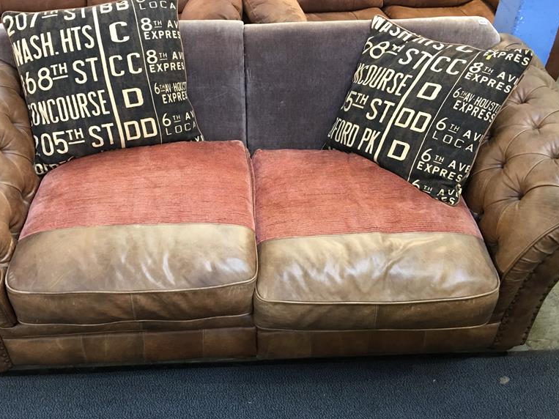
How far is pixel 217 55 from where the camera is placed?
1.89 m

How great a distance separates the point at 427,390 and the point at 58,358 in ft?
3.39

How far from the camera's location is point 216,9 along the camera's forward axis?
7.54 feet

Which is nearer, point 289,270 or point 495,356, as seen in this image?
point 289,270

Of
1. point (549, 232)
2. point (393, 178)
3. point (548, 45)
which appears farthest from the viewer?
point (548, 45)

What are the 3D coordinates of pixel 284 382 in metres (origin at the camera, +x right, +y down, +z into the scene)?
(0.01, 0.49, 1.77)

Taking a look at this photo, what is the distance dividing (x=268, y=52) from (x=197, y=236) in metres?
0.67

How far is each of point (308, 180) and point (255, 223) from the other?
220mm

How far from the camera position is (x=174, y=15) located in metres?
1.81

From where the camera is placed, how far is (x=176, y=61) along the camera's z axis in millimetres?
1808

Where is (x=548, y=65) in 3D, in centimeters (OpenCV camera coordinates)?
(111, -60, 258)

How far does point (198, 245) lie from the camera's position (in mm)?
1577

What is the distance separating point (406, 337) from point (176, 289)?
2.10ft

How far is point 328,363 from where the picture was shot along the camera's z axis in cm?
182

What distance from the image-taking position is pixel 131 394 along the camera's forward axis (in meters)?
1.72

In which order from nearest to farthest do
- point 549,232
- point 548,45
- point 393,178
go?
1. point 549,232
2. point 393,178
3. point 548,45

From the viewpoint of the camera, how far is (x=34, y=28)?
1.73 meters

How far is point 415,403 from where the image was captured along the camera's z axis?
1740mm

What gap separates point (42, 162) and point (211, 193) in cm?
53

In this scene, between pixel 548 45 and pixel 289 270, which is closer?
pixel 289 270

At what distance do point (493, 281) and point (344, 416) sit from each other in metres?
0.54

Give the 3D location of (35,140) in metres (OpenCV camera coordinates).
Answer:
(-0.73, -0.21, 1.79)
